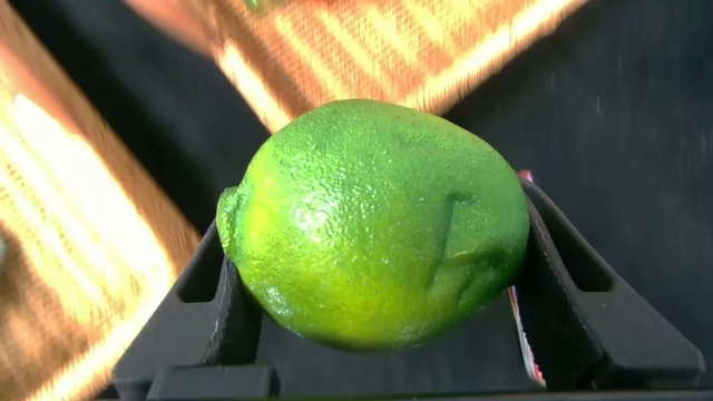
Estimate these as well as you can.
Question: Estimate how far from the lens the green fruit at column 374, row 223 is.
Answer: ~68 millimetres.

Question: Planning a pinch grasp on the green fruit at column 374, row 223: how wide is it?
Answer: ~64 millimetres.

